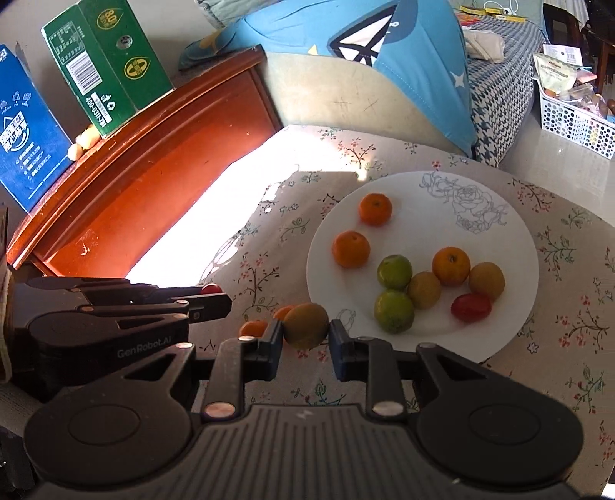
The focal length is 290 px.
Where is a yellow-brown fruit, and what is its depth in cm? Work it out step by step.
Pixel: (306, 325)
Edges: (295, 305), (315, 347)
Size in pixels = √((315 - 295)² + (347 - 305)²) = 47 px
True size ≈ 2.3 cm
Distance from the camera = focal length × true size / size in pixels = 290 × 2.3 / 47 = 14.2 cm
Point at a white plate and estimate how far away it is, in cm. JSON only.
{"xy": [511, 319], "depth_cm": 16.3}
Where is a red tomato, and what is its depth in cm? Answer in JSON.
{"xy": [471, 307], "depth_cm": 17.5}
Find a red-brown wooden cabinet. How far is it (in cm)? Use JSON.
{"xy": [154, 162], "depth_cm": 34.9}
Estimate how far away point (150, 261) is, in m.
0.37
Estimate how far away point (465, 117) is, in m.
0.26
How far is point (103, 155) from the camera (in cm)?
28.0
